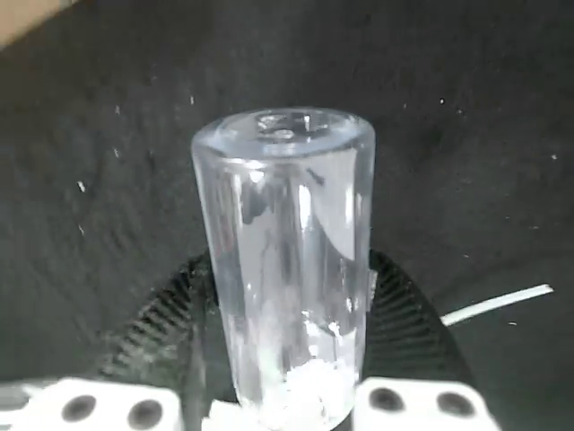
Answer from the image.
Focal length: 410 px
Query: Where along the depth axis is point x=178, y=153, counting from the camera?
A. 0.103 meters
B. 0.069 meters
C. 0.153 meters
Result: C.
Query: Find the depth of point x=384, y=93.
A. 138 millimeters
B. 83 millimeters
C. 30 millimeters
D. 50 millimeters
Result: A.
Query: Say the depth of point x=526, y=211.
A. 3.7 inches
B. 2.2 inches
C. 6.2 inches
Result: C.
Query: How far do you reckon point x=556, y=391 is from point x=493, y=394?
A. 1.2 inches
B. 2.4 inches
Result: A.
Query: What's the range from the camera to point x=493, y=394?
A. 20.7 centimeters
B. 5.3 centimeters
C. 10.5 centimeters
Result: A.
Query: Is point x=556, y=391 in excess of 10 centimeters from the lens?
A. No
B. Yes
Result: B.
